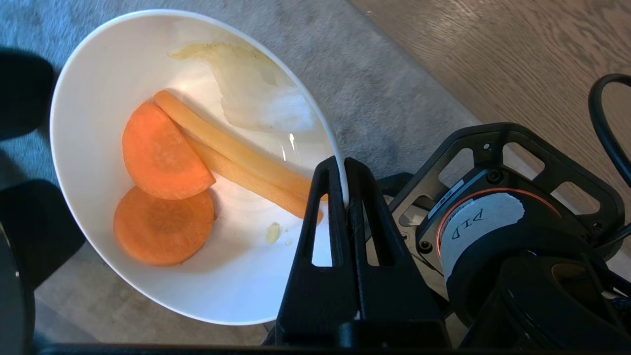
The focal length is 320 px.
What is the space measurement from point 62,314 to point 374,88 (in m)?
1.404

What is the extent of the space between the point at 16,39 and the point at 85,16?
0.496 feet

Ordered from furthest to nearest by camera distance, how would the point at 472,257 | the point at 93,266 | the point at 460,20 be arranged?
the point at 93,266 → the point at 460,20 → the point at 472,257

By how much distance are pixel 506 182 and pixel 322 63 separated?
1.917 feet

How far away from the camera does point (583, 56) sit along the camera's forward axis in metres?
0.642

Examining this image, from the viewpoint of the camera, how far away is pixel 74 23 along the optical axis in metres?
0.767

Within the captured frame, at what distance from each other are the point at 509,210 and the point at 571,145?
0.694 meters

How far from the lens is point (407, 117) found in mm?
755

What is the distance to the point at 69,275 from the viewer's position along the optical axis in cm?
111.3

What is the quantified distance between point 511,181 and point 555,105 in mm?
611

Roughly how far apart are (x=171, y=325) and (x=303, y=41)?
1061mm

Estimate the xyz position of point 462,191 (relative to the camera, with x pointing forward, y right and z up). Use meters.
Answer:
(0.248, 0.113, -0.009)

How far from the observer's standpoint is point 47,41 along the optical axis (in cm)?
74.5

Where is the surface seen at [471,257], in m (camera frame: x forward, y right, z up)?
(0.196, 0.095, -0.048)

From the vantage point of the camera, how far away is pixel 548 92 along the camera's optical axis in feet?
2.234

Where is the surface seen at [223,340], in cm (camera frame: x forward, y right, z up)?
(108.1, -32.4, -55.3)

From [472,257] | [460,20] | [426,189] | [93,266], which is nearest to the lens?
[472,257]

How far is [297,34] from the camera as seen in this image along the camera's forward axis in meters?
0.716

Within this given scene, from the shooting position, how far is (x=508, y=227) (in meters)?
0.190

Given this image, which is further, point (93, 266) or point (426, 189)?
point (93, 266)

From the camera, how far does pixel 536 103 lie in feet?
2.293

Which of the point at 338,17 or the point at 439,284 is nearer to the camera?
the point at 439,284

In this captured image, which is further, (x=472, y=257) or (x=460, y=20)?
(x=460, y=20)
